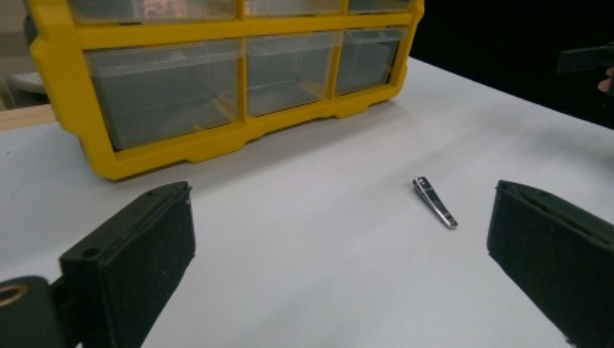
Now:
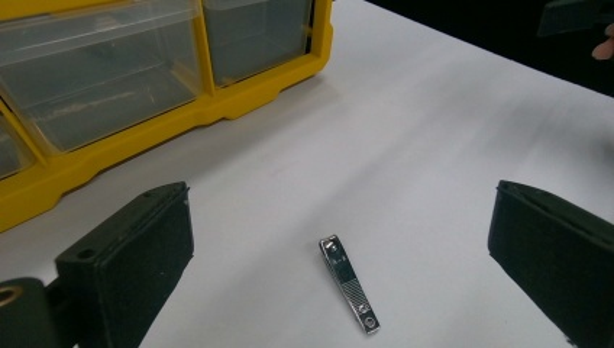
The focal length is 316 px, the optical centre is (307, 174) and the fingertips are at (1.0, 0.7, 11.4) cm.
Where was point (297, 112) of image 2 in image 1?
[381, 119]
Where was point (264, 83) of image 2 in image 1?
[361, 97]
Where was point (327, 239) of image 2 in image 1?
[419, 177]
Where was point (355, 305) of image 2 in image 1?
[441, 212]
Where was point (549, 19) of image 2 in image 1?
[564, 61]
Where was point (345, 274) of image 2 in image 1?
[432, 197]
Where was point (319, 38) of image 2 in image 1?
[397, 74]
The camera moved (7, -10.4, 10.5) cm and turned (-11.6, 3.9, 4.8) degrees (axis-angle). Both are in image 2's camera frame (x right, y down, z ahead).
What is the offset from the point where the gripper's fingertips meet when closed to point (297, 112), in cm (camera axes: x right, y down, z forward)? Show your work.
Match in image 1: (381, 119)
Lens distortion: small
Without the rotation = (381, 119) rotated by (11.6, -3.9, -4.8) degrees = (354, 45)
Shift in y = 45 - 112 = -67 px
Pixels from centre = 45 - 174 = -129 px
Depth = (focal length * move down - pixels from centre * move ahead) / shift = (316 * (-10.4) - (-129) * 10.5) / (-67) = (-3286.4 - (-1354.5)) / (-67) = -1931.9 / (-67) = 28.8 cm
Right of the camera = (x - centre x) * depth / focal length = (297 - 307) * 28.8 / 316 = -0.9 cm
Down from the camera = (y - centre y) * depth / focal length = (112 - 174) * 28.8 / 316 = -5.7 cm
From the fingertips = (right, down, depth) - fingertips = (-0.9, -5.7, 28.8) - (1.0, 0.7, 11.4) = (-1.9, -6.4, 17.4) cm
Between the fingers? no
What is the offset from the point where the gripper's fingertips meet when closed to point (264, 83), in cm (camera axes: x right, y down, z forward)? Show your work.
Match in image 1: (361, 97)
Lens distortion: small
Without the rotation = (361, 97) rotated by (11.6, -3.9, -4.8) degrees = (332, 22)
Shift in x = 332 - 264 = 68 px
Pixels from centre = 332 - 307 = 25 px
Depth = (focal length * move right - pixels from centre * move ahead) / shift = (316 * 7 - 25 * 10.5) / 68 = (2212 - 262.5) / 68 = 1949.5 / 68 = 28.7 cm
Right of the camera = (x - centre x) * depth / focal length = (264 - 307) * 28.7 / 316 = -3.9 cm
Down from the camera = (y - centre y) * depth / focal length = (83 - 174) * 28.7 / 316 = -8.3 cm
From the fingertips = (right, down, depth) - fingertips = (-3.9, -8.3, 28.7) - (1.0, 0.7, 11.4) = (-4.9, -9.0, 17.3) cm
Between the fingers? no
